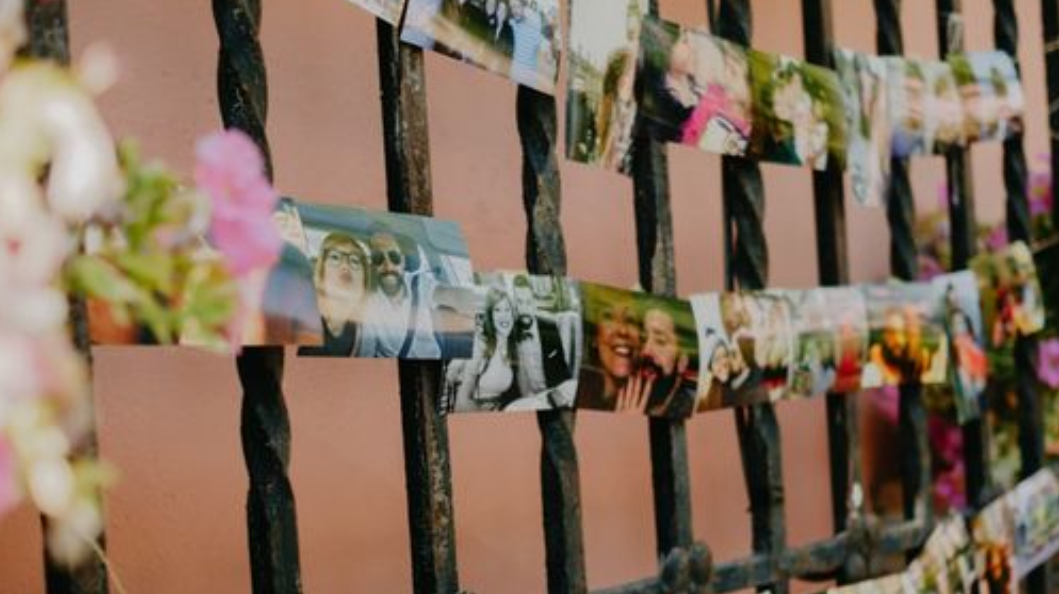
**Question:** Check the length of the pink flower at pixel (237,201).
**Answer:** approx. 0.2ft

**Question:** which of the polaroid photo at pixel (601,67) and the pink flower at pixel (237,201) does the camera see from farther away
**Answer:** the polaroid photo

